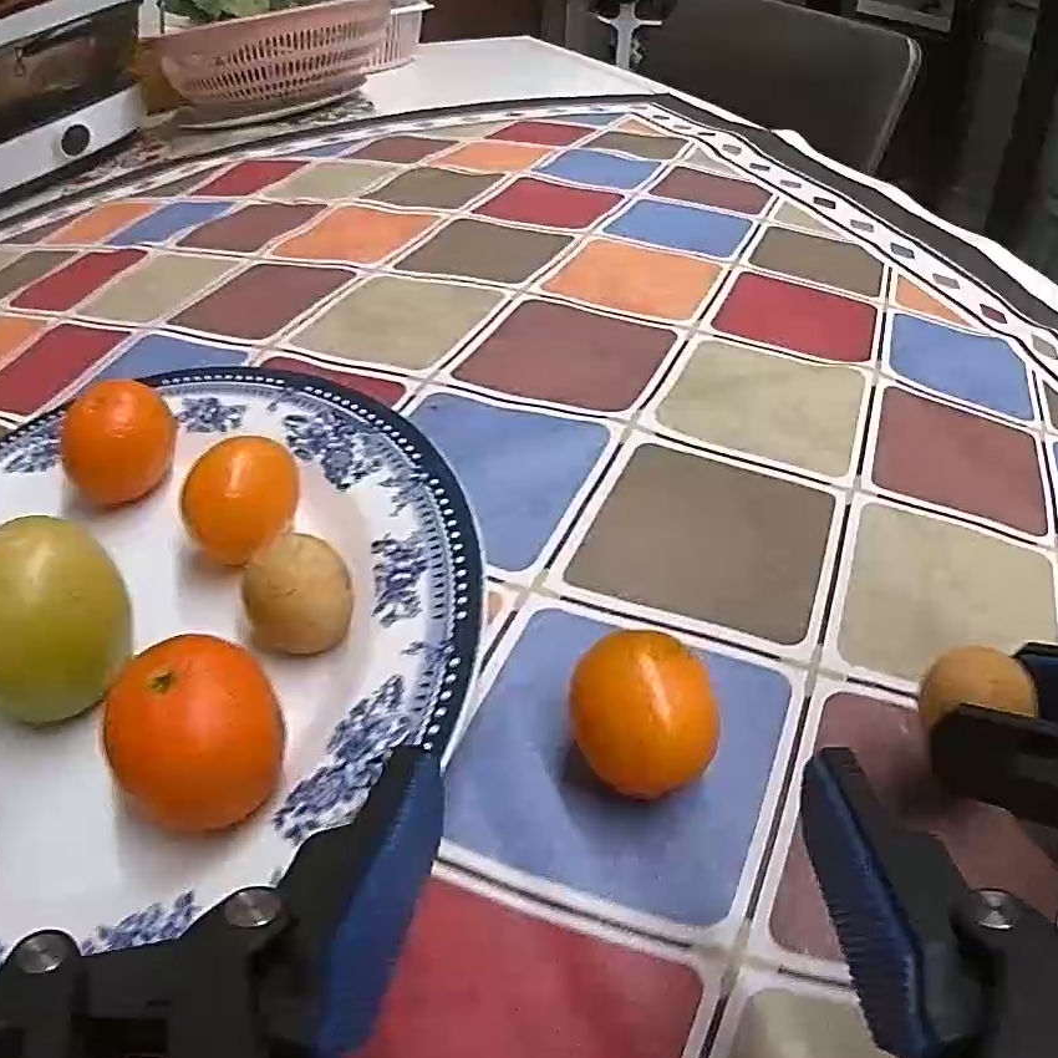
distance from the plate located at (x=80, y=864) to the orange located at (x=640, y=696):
13 cm
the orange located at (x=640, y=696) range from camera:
15 cm
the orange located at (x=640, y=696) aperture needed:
3 cm
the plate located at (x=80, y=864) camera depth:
13 cm
